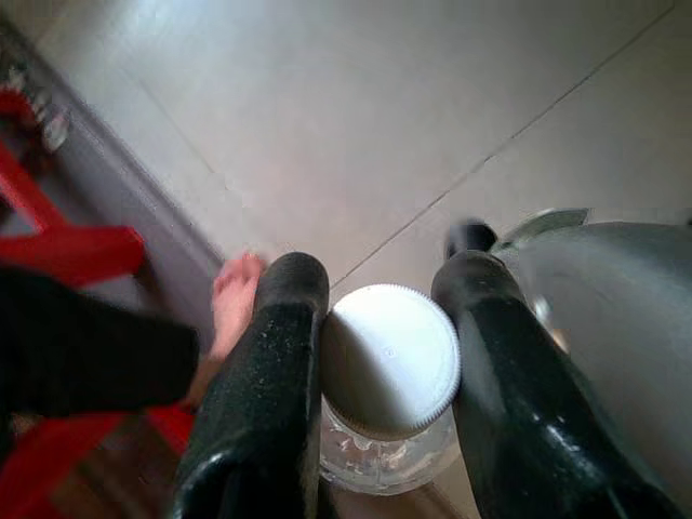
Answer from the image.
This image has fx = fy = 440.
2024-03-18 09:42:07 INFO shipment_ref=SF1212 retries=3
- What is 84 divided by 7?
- 12
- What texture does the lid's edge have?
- The lid's edge has fine ridges all around it.
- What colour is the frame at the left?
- Bright red
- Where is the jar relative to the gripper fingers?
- The jar is between the two gripper fingers.
- please estimate depth for the white-capped jar @ 391,362
- roughly 0.078 m
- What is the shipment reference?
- The shipment reference is SF1212.
